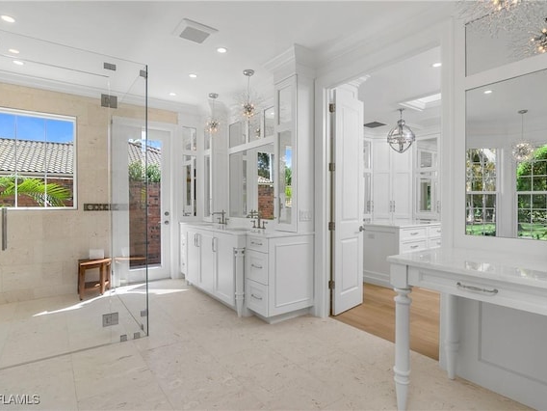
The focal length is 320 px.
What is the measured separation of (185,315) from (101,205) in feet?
6.26

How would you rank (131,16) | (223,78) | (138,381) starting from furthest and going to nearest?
(223,78) → (131,16) → (138,381)

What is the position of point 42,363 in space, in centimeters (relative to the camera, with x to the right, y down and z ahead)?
(-171, 117, 240)

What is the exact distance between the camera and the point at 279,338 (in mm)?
2798

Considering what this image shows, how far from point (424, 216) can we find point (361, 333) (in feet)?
11.3

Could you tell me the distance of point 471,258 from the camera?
1797 millimetres

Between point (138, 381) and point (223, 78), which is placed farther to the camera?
point (223, 78)

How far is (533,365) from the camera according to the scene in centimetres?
180

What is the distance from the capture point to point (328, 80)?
10.5ft

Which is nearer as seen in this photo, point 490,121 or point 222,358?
point 490,121

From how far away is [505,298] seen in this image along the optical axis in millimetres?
1416

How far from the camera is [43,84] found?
3823 millimetres

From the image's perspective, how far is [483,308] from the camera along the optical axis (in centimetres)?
202

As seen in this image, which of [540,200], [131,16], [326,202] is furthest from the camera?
[326,202]

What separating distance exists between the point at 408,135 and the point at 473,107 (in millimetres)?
2574

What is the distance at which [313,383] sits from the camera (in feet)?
6.84

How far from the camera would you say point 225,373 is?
87.4 inches

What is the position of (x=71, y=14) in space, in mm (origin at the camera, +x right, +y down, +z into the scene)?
(-1632, -1541, 2602)

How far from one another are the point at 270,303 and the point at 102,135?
2940 mm

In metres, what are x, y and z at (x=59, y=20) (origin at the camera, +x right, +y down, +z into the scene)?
(-1.79, -1.54, 2.69)

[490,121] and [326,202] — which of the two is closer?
[490,121]

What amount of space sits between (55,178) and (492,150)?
443 cm

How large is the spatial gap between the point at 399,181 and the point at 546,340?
4.35 metres
